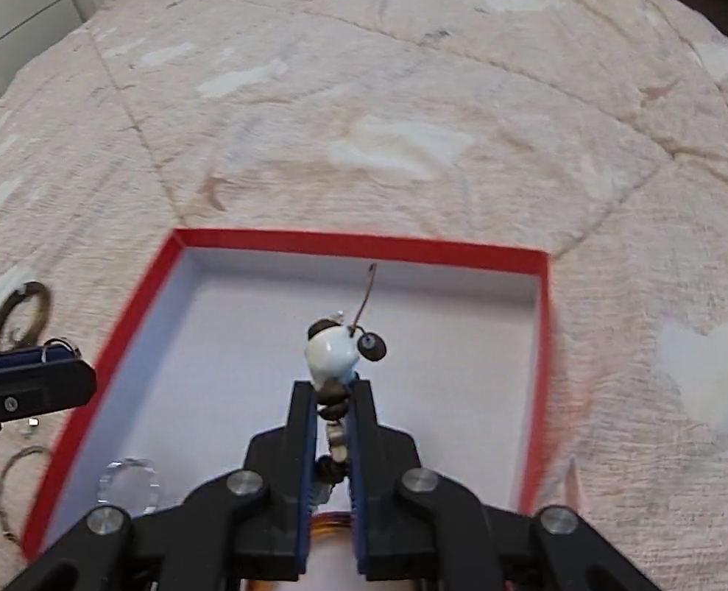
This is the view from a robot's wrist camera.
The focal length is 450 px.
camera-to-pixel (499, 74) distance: 34.1 cm
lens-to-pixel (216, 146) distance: 36.4 cm
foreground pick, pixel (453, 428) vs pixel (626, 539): pixel (626, 539)
